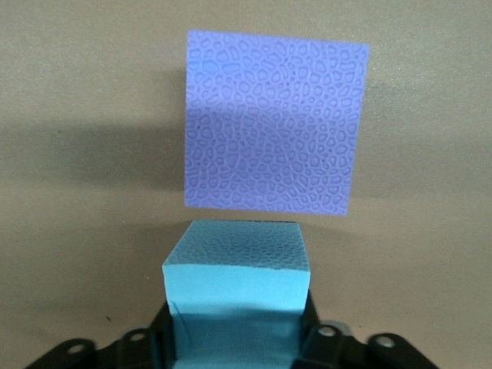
To point right at the purple block at (273, 102), I need to shift 0.5 inches right and 3.8 inches up.
The blue block at (237, 275) is located 1.9 inches from the end effector's fingertips.
